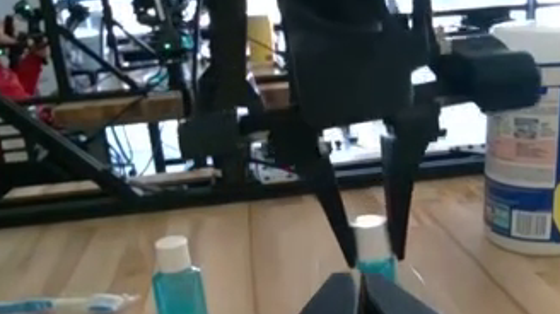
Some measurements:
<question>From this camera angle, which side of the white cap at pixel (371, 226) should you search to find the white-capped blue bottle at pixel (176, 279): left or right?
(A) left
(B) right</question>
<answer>A</answer>
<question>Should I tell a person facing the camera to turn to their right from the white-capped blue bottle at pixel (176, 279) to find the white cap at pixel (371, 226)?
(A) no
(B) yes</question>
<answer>A</answer>
